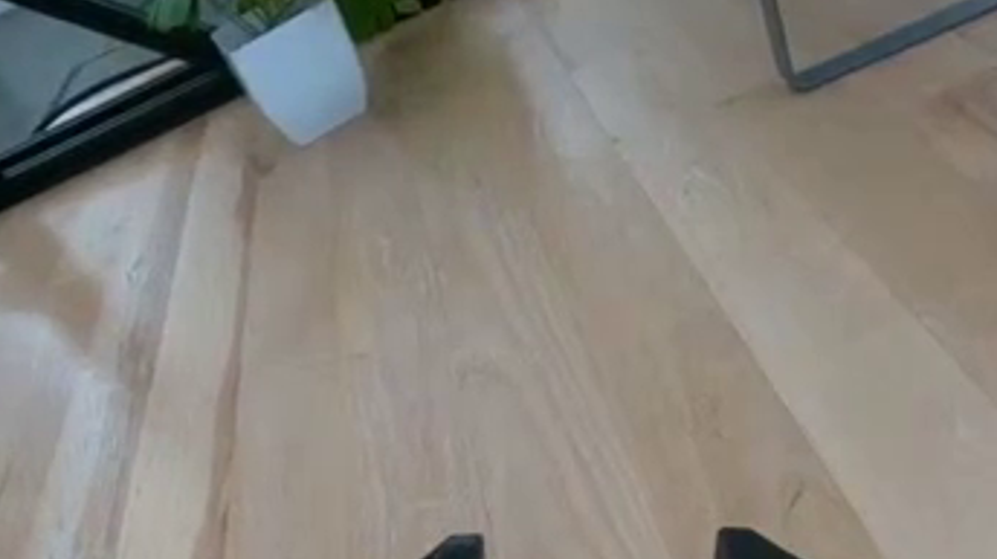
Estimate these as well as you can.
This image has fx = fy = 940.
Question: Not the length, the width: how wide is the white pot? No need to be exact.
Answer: 6 cm

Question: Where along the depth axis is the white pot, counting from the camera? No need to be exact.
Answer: 53 cm

